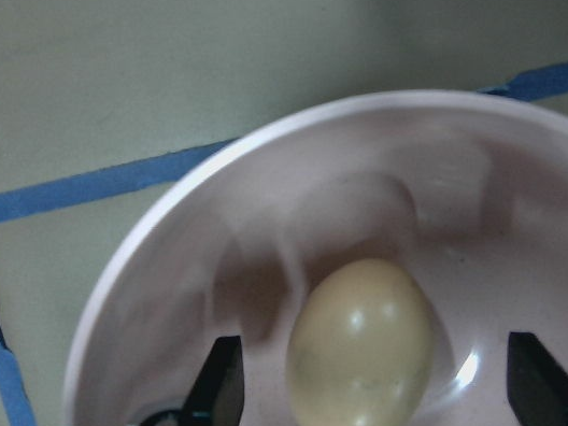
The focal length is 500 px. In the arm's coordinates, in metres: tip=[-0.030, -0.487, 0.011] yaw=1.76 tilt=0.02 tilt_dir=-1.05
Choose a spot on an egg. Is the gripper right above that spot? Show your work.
Egg: pixel (359, 348)
Spot straight below the gripper: (371, 353)
Offset right in the picture ≈ -0.005 m
Offset up in the picture ≈ 0.011 m
Picture right, in the arm's axes = (cos(yaw), sin(yaw)) = (cos(1.76), sin(1.76)) = (-0.188, 0.982)
Picture up, in the arm's axes = (-sin(yaw), cos(yaw)) = (-0.982, -0.188)
Move = offset right * picture right + offset up * picture up = -0.005 * (-0.188, 0.982) + 0.011 * (-0.982, -0.188) = (-0.010, -0.007) m
New position = tip + move = (-0.030, -0.487) + (-0.010, -0.007) = (-0.040, -0.494) m
Length of the move = sqrt((-0.010)^2 + (-0.007)^2) = 0.012 m
Lined up (within 0.02 m)? 0.012 < 0.02, so yes
